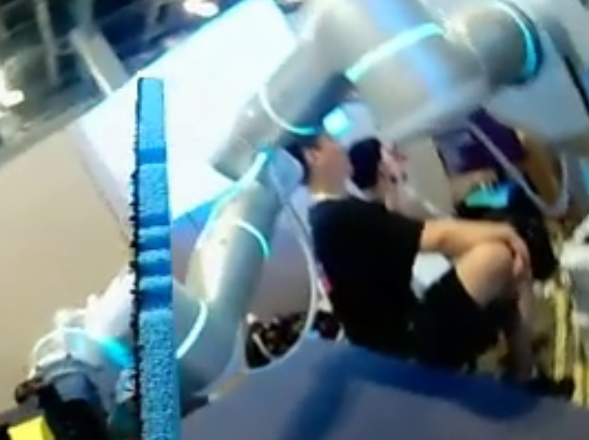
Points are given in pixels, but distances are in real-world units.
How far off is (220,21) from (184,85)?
32.0 centimetres

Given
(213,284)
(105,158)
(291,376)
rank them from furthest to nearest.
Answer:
(105,158) > (291,376) > (213,284)

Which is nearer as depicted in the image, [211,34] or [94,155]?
[211,34]

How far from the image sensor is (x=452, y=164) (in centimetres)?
271.3

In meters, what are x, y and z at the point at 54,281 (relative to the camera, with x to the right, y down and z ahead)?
(-1.218, 0.294, 2.152)

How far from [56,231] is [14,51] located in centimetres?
494.3

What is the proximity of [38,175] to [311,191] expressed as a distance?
144.9 cm

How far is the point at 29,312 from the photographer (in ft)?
6.927

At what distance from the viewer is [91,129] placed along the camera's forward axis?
6.657 ft

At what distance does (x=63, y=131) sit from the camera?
2171 mm

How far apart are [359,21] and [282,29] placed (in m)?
1.411

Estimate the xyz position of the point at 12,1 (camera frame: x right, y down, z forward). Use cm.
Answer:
(-324.8, -299.4, 470.3)

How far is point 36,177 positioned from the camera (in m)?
2.133

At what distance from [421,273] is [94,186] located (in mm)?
1622

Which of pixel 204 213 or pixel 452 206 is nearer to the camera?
pixel 204 213

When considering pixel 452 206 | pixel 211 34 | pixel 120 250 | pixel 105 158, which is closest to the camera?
pixel 211 34

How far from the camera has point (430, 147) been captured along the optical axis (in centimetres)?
279.4

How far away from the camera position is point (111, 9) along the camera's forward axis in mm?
6075

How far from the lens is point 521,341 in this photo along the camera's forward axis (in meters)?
1.521

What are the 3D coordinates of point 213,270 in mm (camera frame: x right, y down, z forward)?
(-100, 63, 574)

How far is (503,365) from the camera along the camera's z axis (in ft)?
5.203

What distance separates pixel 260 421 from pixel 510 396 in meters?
0.487

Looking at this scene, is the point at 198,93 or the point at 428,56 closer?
the point at 428,56
